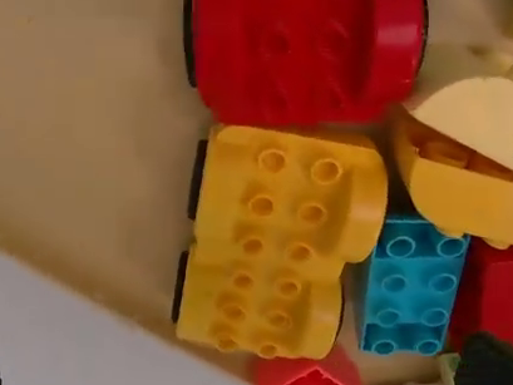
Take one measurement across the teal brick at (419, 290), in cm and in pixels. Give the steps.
Actual size: about 3.5 cm
Edge pixels: (360, 275), (455, 299)
Apparent size = sqrt((455 - 360)^2 + (299 - 275)^2) = 98 px
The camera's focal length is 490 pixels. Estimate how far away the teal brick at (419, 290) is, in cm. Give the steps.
Distance from the camera = focal length * actual size / apparent size = 490 * 3.5 / 98 = 17.5 cm
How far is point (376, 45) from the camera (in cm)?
11.9
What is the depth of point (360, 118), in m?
0.14
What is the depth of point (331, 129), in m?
0.15
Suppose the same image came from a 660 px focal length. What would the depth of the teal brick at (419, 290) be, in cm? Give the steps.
Distance from the camera = focal length * actual size / apparent size = 660 * 3.5 / 98 = 23.6 cm
